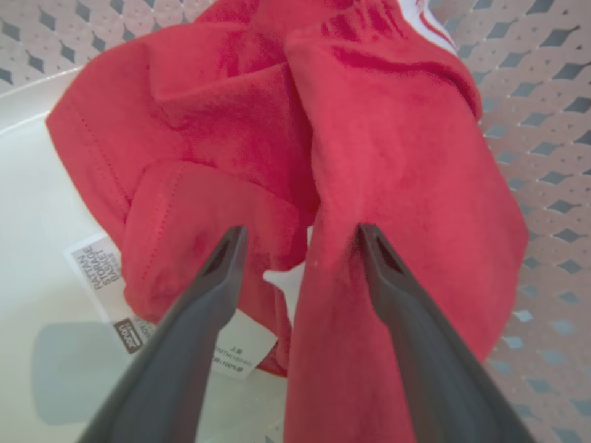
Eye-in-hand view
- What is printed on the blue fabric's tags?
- The fabric is red, not blue; its tags have small printed text.
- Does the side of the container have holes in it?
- Yes, the side of the container is full of holes.
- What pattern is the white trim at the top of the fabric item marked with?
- Stripes
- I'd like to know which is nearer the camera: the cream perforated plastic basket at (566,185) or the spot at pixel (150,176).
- The nearer one is the cream perforated plastic basket at (566,185).
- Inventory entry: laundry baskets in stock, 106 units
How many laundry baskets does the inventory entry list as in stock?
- 106 units
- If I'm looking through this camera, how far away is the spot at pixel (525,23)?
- Depth: 9.3 cm.
